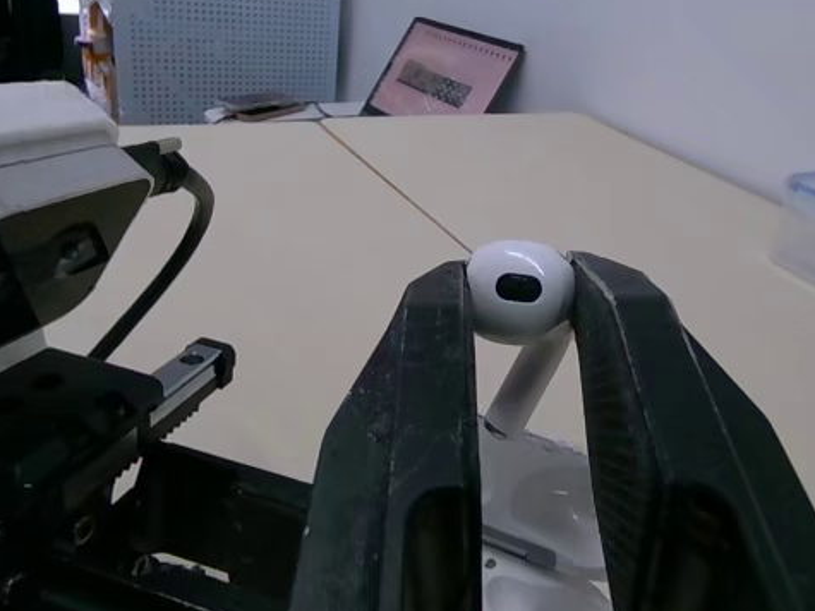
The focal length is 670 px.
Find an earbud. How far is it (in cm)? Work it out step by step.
Position in the image: (522, 282)
Edges: (520, 241), (520, 344)
Size in pixels = 344 - 241 = 103 px
True size ~ 1.5 cm
Distance from the camera = focal length * true size / size in pixels = 670 * 1.5 / 103 = 9.8 cm
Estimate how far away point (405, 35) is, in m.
1.229
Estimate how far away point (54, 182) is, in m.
0.108
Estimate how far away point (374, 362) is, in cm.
7.5
